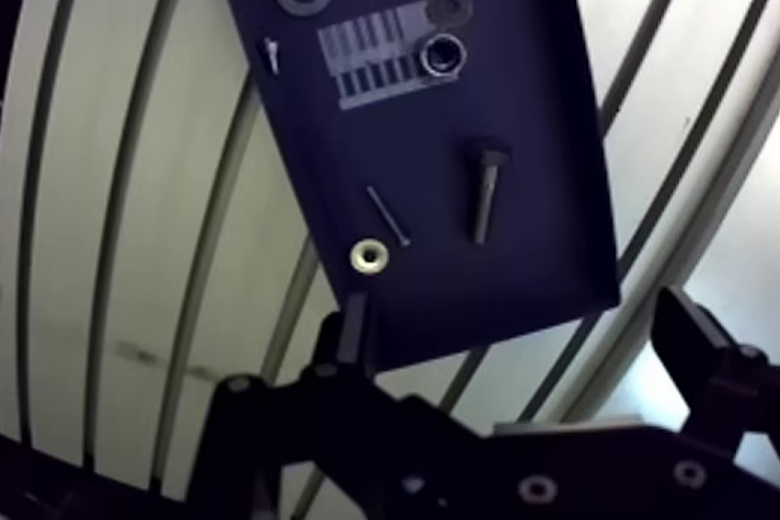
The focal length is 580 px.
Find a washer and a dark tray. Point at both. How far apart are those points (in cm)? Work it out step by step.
Washer: pixel (302, 9), depth: about 21.5 cm
Dark tray: pixel (386, 131), depth: about 24.3 cm
Difference in the image plane: about 5.7 cm
Depth difference = 24.3 - 21.5 = 2.8 cm
Total distance = sqrt(difference in the image plane^2 + depth difference^2) = sqrt(5.7^2 + 2.8^2) = 6.4 cm
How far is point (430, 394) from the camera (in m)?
0.314
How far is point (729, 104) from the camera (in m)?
0.253
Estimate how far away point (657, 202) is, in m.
0.279
